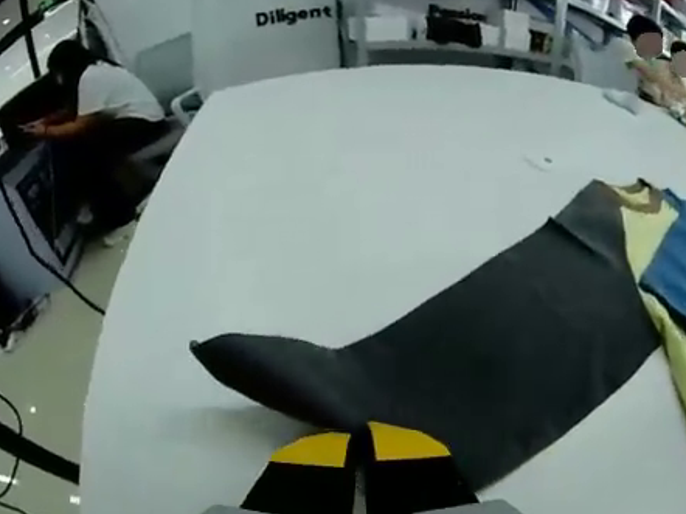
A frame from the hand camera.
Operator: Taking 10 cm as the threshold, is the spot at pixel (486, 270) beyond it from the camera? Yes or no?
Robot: yes
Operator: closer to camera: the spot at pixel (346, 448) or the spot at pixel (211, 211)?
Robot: the spot at pixel (346, 448)
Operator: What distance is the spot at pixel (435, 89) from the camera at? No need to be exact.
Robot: about 58 cm
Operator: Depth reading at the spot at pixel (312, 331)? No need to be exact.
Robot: about 19 cm
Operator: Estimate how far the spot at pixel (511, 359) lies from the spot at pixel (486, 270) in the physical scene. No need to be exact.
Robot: about 7 cm
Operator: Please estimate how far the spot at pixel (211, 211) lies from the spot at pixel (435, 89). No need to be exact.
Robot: about 50 cm
